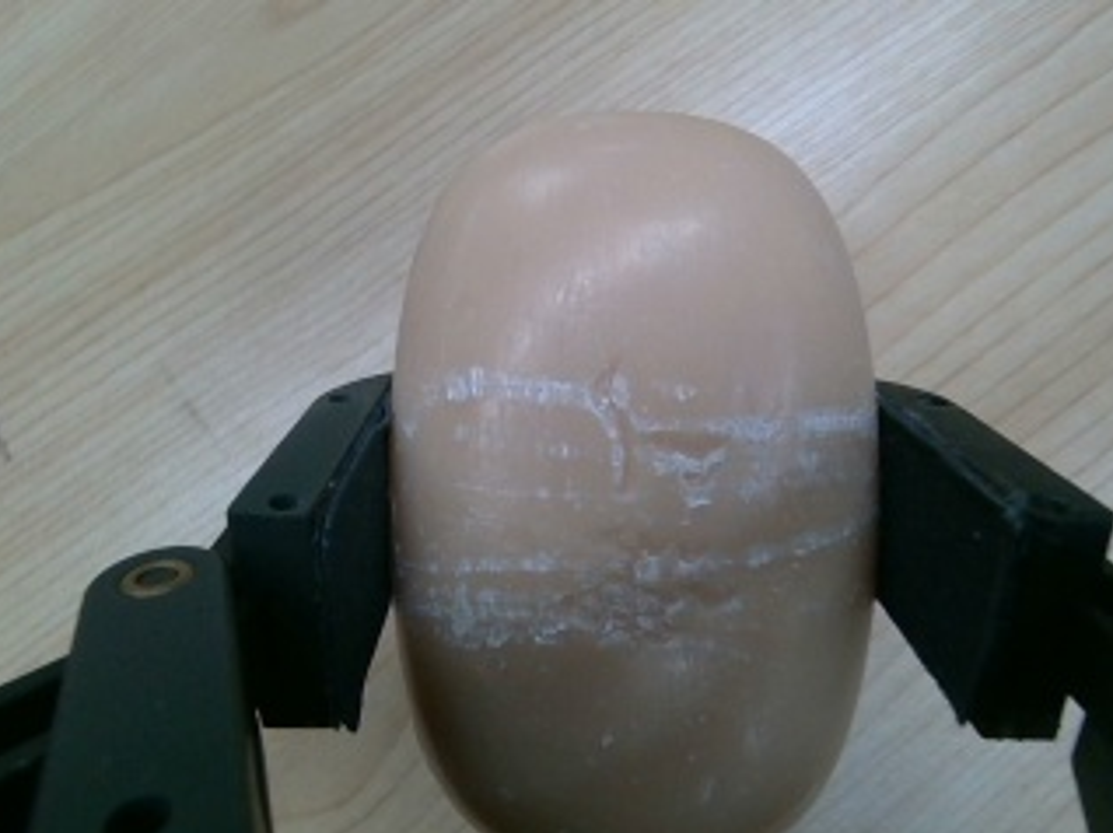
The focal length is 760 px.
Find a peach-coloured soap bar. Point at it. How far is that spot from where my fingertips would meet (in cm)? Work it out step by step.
Where the fingertips would meet: pixel (614, 470), depth: about 11.4 cm
Peach-coloured soap bar: pixel (635, 376), depth: about 7.1 cm
Forward = object depth - fingertip depth = 7.1 - 11.4 = -4.3 cm
Right of the fingertips: about -0.2 cm
Down from the fingertips: about -1.2 cm
Total distance = sqrt(forward^2 + right^2 + down^2) = sqrt((-4.3)^2 + (-0.2)^2 + (-1.2)^2) = 4.5 cm
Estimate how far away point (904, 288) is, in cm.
14.2
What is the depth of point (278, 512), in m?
0.067
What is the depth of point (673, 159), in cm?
8.0
